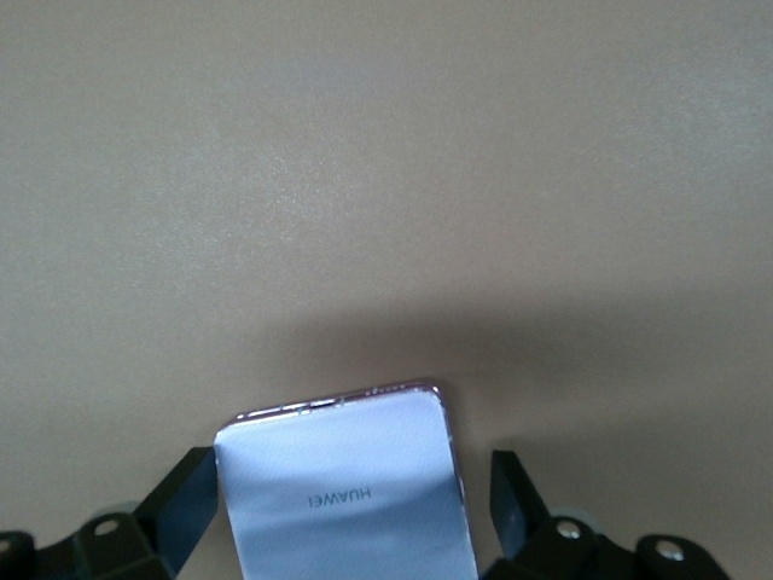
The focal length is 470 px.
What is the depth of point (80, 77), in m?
0.158
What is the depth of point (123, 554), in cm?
9.8
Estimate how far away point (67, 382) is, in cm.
16.0
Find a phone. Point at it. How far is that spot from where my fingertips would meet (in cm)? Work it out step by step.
Where the fingertips would meet: at (358, 462), depth ≈ 16.4 cm
Phone: at (342, 486), depth ≈ 14.8 cm
Ahead = object depth − fingertip depth = 14.8 − 16.4 = -1.6 cm
Right of the fingertips ≈ -0.4 cm
Down from the fingertips ≈ 0.2 cm
Distance = √(ahead² + right² + down²) = √((-1.6)² + (-0.4)² + 0.2²) = 1.7 cm
